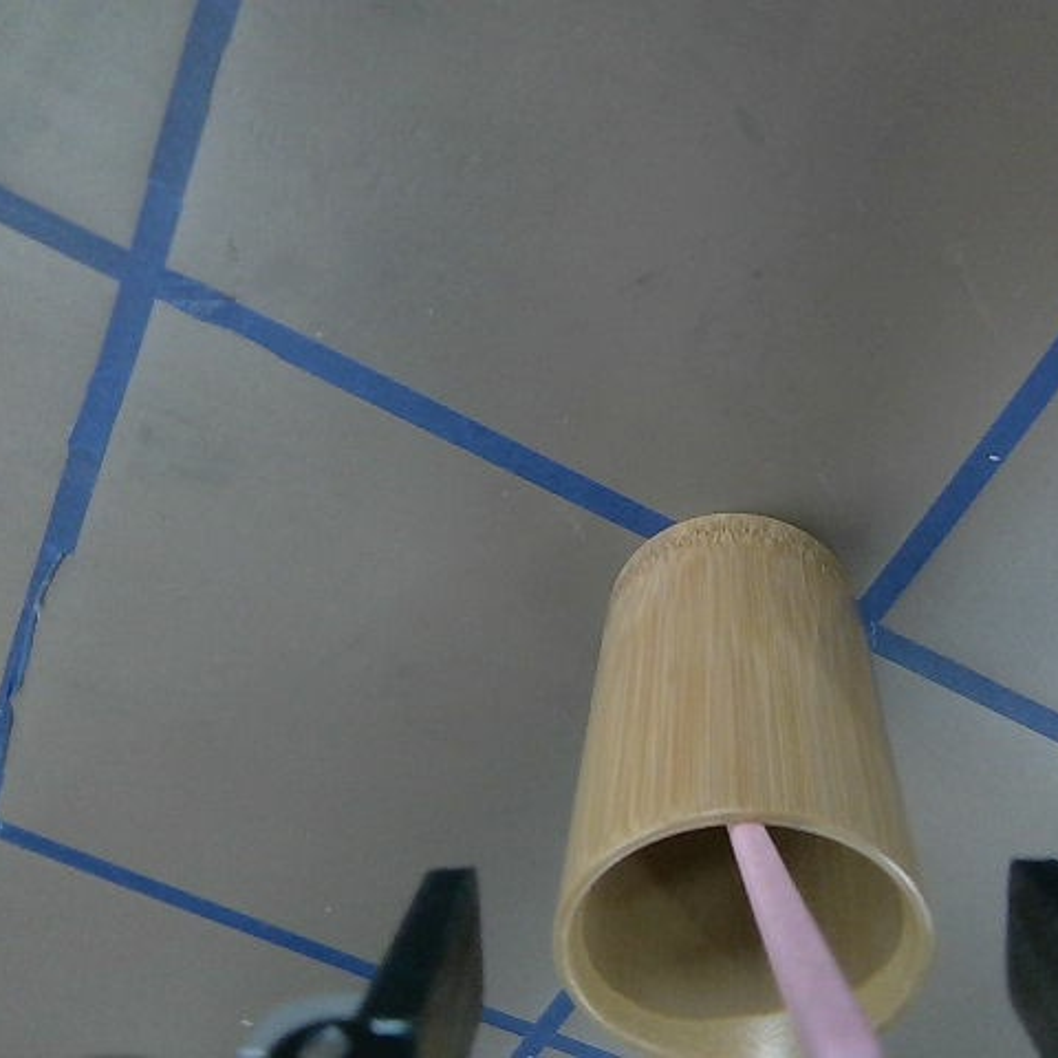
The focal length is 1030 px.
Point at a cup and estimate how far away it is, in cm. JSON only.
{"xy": [735, 710], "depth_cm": 22.9}
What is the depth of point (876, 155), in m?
0.263
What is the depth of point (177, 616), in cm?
34.0
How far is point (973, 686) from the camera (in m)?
0.338
